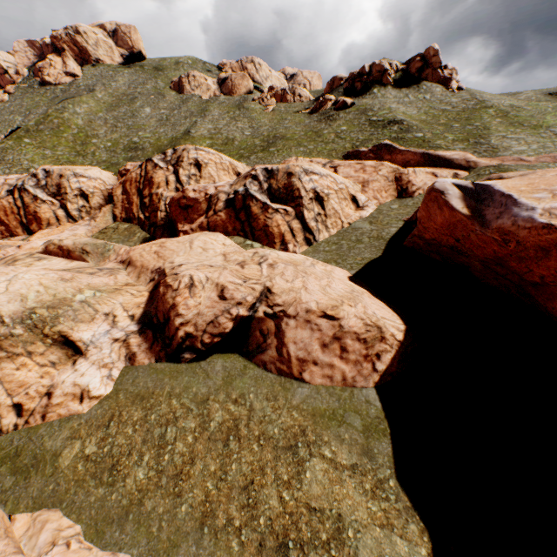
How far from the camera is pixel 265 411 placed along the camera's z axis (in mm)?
12984

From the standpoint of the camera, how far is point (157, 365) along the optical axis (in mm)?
15539

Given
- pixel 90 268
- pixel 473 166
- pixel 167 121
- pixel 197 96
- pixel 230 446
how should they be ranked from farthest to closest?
pixel 197 96, pixel 167 121, pixel 473 166, pixel 90 268, pixel 230 446

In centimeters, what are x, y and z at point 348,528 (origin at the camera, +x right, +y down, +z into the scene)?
(232, 828, 921)

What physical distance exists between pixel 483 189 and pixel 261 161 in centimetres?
3531

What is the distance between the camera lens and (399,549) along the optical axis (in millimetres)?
8625

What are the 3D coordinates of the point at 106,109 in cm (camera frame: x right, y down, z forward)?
(-4386, -4319, 7106)

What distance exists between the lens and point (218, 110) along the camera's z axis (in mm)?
70250

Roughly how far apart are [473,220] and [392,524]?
46.7 feet

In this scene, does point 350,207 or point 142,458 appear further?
point 350,207

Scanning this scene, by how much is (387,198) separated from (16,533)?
33267mm

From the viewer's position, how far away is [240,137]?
58.3 metres

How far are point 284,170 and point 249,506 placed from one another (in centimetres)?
2408

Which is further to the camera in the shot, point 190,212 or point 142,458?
point 190,212

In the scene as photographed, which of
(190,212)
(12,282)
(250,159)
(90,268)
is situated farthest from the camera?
(250,159)

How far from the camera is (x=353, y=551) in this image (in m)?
8.77

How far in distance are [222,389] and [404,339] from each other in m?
9.35

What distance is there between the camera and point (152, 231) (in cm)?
2998

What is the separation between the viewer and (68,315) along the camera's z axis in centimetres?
1594

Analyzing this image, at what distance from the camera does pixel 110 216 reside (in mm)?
34125

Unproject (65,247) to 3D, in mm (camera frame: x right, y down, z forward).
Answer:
(-19746, -2867, 25844)

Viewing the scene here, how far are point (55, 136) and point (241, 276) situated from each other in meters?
69.2
